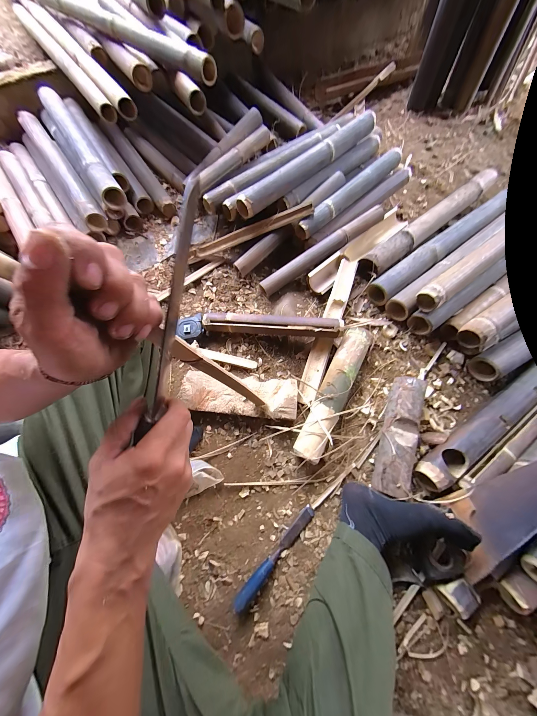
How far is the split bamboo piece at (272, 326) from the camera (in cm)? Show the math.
Opposite edges: (201, 321), (343, 328)
Real size ≈ 39.6 cm
Size in the image = √((343 − 201)² + (328 − 321)²) = 142 px
Focal length ≈ 230 px
Distance = focal length × real size / size in the image = 230 × 39.6 / 142 = 64.1 cm
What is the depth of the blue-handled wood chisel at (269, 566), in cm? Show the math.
Opposite edges: (311, 505), (234, 612)
Real size ≈ 27.8 cm
Size in the image = √((311 − 234)² + (612 − 505)²) = 132 px
Distance = focal length × real size / size in the image = 230 × 27.8 / 132 = 48.4 cm
